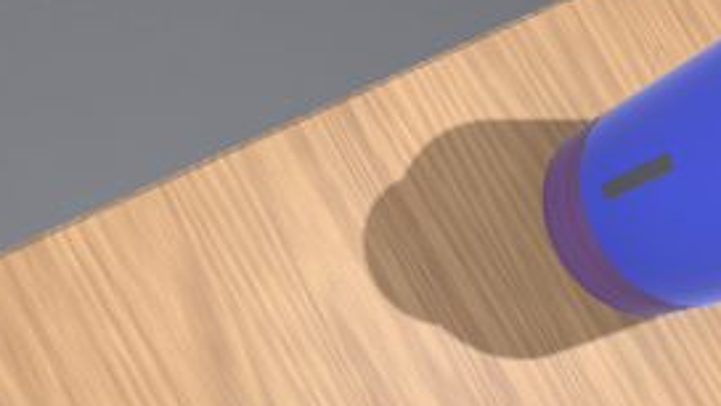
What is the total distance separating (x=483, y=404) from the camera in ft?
0.56

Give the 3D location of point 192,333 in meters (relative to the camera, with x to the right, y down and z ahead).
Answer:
(-0.036, 0.028, 0.153)

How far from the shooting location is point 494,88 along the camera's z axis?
0.651ft

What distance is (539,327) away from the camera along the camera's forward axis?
0.597 feet

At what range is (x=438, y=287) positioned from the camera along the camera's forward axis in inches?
6.93

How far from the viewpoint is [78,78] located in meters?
1.14

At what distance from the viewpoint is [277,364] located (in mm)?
157

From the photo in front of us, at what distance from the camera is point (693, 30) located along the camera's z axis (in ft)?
0.75

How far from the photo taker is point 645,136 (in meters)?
0.16

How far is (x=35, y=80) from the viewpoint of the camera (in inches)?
43.82
